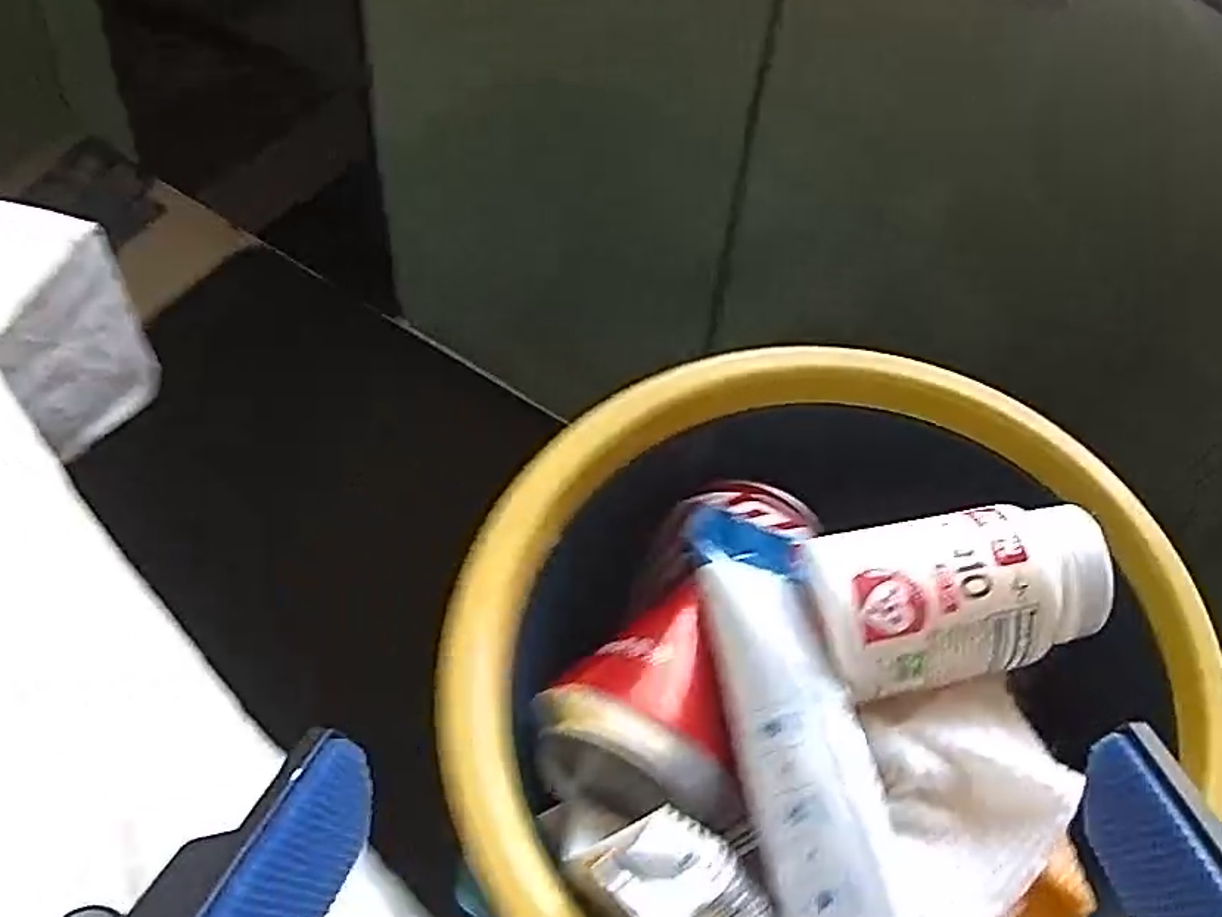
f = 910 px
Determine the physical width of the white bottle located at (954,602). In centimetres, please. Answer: My estimate is 4.6 cm.
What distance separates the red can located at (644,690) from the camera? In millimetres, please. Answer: 231 mm from the camera.
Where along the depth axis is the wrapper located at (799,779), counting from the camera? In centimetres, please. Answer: About 20.9 cm from the camera.
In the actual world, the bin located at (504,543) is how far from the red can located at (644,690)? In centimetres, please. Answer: approx 5.7 cm
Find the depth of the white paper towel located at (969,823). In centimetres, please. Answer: It's roughly 21.4 cm from the lens.
